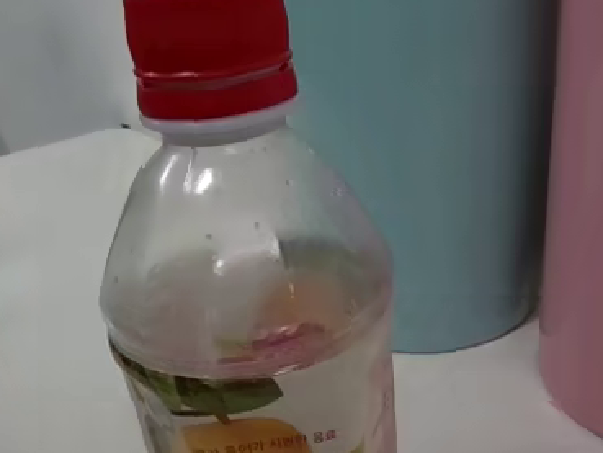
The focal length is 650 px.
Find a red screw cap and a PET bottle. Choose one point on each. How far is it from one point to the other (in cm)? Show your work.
Red screw cap: pixel (209, 49), depth ≈ 11.1 cm
PET bottle: pixel (252, 394), depth ≈ 12.8 cm
Gap in the image plane ≈ 6.2 cm
Depth gap = 12.8 - 11.1 = 1.7 cm
Distance = √(gap in the image plane² + depth gap²) = √(6.2² + 1.7²) = 6.4 cm
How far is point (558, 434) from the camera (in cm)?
29.9
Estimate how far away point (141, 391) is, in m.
0.137
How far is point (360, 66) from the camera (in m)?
0.286
